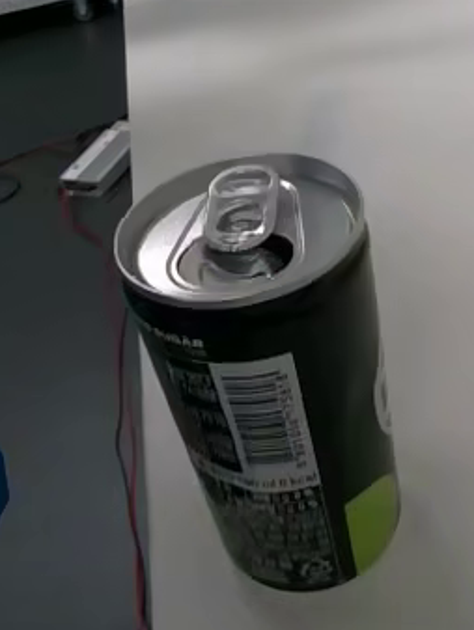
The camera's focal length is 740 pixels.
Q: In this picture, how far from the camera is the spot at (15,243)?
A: Close to 198.1 centimetres.
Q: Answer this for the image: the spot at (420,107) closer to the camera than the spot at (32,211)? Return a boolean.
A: true
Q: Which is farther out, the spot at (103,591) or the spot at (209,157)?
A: Probably the spot at (103,591).
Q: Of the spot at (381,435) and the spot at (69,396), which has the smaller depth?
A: The spot at (381,435), I think.
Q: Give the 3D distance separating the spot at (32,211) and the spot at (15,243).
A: 15.4 centimetres
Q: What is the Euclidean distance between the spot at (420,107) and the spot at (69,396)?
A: Roughly 122.0 centimetres.
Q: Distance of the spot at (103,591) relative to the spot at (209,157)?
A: I'd say 92.2 centimetres.
